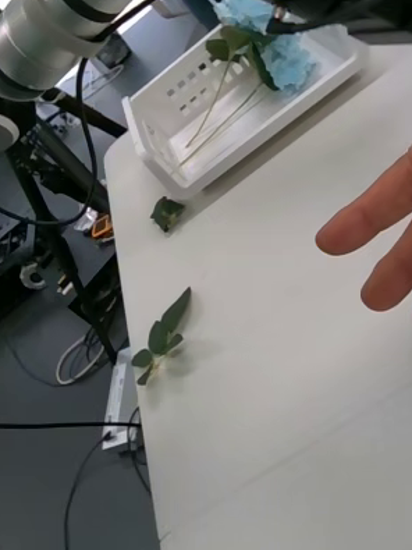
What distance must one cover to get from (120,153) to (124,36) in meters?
3.741

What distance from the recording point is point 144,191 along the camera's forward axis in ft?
3.263

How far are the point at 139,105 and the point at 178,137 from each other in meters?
0.093

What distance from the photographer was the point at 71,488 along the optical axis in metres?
1.749

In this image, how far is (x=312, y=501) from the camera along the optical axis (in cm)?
48.2

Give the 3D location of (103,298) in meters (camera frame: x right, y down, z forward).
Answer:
(-0.407, 0.091, 2.191)

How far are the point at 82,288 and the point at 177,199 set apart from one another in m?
0.901

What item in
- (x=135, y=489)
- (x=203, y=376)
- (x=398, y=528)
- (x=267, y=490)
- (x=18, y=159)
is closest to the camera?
(x=398, y=528)

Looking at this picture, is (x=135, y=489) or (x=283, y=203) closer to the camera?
(x=283, y=203)

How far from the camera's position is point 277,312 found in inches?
24.75

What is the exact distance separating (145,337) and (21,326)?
76.84 inches

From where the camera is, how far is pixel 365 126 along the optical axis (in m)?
0.729

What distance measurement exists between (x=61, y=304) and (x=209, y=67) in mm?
1674

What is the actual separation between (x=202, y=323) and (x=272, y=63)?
41.7 cm

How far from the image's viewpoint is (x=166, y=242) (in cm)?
84.9

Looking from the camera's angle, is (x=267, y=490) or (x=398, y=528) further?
(x=267, y=490)

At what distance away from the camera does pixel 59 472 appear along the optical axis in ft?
5.991

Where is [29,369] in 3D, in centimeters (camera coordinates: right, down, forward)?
(-72.6, 38.7, 228.4)

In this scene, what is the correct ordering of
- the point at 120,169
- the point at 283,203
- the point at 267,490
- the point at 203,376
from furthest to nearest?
the point at 120,169, the point at 283,203, the point at 203,376, the point at 267,490

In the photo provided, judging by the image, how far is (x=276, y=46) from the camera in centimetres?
81.4

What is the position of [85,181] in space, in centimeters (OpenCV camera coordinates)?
(-28.2, -21.9, 126.5)

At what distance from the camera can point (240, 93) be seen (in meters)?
0.972

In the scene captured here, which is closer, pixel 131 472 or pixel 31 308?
pixel 131 472
